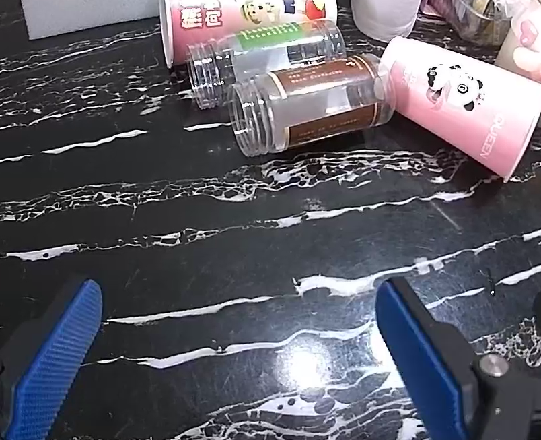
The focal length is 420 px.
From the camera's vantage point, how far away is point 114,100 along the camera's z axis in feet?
1.141

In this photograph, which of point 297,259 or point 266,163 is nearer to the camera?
point 297,259

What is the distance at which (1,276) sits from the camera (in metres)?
0.256

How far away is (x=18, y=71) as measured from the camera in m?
0.367

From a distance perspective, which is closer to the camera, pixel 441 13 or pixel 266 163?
pixel 266 163

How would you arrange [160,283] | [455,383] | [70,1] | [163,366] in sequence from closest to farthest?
[455,383]
[163,366]
[160,283]
[70,1]

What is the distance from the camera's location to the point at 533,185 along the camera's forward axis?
0.320m

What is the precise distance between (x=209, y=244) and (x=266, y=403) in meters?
0.114

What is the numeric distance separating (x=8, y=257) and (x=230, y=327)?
0.565ft

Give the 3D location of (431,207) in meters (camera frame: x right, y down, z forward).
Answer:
(0.125, -0.007, 0.305)

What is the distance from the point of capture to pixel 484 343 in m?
0.251

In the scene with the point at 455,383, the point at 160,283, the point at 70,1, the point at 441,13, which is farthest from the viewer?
the point at 441,13

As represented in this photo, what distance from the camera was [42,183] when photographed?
29.8cm

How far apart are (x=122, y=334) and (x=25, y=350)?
0.178 m

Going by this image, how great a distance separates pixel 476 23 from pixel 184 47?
32.2 centimetres

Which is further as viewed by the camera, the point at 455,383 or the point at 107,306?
the point at 107,306

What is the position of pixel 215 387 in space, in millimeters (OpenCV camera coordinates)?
(-31, 102, 234)

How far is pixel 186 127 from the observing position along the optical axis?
33.4cm

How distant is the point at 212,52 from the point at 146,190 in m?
0.119

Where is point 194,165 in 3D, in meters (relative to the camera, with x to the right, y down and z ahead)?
(-0.059, -0.042, 0.315)

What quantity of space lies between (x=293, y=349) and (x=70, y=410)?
0.474ft

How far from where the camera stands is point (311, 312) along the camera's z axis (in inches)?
10.29

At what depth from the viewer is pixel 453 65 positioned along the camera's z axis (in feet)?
0.938
